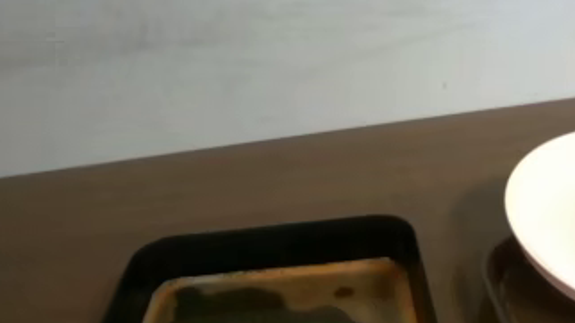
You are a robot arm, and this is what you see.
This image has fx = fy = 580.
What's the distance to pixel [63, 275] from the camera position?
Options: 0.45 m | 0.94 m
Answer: 0.45 m
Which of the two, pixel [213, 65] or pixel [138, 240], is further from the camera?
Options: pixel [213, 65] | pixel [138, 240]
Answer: pixel [213, 65]
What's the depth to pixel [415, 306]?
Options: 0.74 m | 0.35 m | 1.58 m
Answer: 0.35 m
